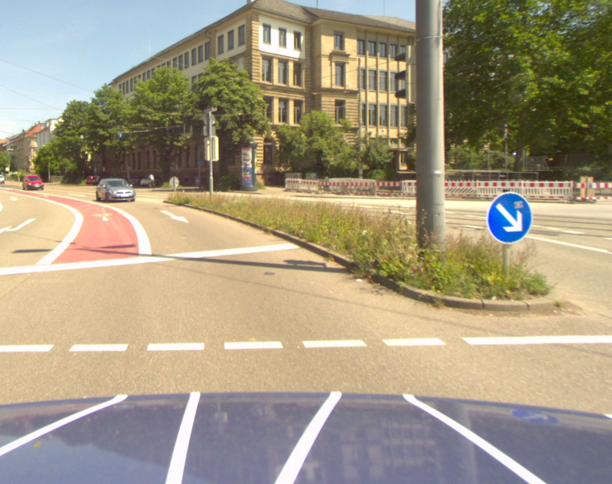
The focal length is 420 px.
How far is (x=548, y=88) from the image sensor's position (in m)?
35.4

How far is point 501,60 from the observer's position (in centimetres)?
3580

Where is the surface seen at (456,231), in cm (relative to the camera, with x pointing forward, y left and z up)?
(1313, -391, 39)

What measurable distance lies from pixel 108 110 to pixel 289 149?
99.4 feet

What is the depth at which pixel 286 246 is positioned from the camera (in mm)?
9510

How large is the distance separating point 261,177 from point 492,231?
136 feet

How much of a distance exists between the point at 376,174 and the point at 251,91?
43.2ft

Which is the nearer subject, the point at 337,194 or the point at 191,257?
the point at 191,257

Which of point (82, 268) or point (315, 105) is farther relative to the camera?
point (315, 105)

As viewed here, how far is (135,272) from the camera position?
702 cm

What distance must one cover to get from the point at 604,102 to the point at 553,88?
3781 millimetres

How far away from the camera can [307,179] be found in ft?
128

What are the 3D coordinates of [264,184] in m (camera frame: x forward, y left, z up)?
(45.84, 4.83, 6.20)

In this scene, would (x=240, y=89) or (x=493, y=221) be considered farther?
(x=240, y=89)

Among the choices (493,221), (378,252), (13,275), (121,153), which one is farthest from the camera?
(121,153)

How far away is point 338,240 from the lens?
26.2 feet

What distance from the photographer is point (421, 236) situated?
570 cm

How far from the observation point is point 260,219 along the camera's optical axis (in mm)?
11384

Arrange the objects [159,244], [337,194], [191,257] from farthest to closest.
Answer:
1. [337,194]
2. [159,244]
3. [191,257]

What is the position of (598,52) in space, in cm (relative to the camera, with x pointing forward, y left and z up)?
(3850, -2224, 1530)

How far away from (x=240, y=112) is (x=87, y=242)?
27.1 metres

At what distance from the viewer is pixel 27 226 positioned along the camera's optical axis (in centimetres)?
1295

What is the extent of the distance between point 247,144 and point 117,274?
104ft
